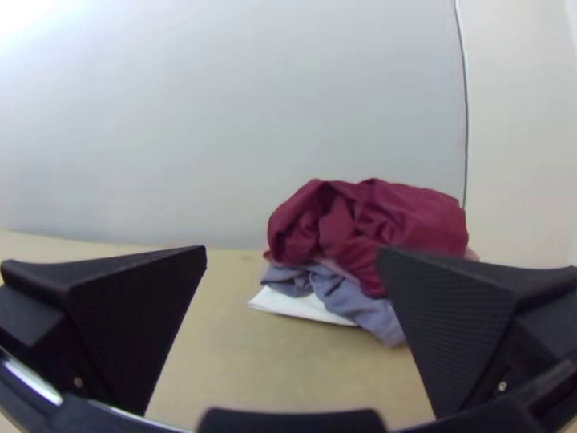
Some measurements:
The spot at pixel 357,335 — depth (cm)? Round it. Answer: 30 centimetres.
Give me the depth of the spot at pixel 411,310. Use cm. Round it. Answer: 8 centimetres.
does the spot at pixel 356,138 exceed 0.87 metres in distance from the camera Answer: No.
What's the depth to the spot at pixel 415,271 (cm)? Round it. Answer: 8 centimetres.
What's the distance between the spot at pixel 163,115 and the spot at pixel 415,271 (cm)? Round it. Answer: 61 centimetres.
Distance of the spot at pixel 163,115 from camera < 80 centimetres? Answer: Yes.
